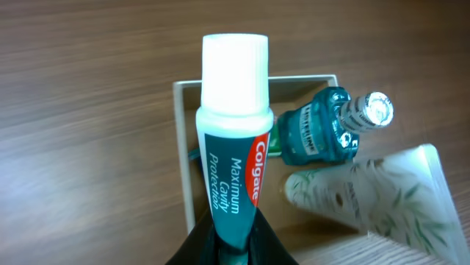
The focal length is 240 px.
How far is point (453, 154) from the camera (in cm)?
43.6
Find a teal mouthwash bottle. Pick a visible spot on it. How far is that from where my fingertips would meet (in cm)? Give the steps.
Where the fingertips would meet: at (233, 217), depth ≈ 9.5 cm
Teal mouthwash bottle: at (320, 128), depth ≈ 24.5 cm
Forward = object depth − fingertip depth = 24.5 − 9.5 = 15.0 cm
Right of the fingertips ≈ 8.9 cm
Down from the fingertips ≈ -3.8 cm
Straight-line distance = √(forward² + right² + down²) = √(15.0² + 8.9² + (-3.8)²) = 17.9 cm
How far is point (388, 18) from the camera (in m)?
0.460
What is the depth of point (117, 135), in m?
0.311
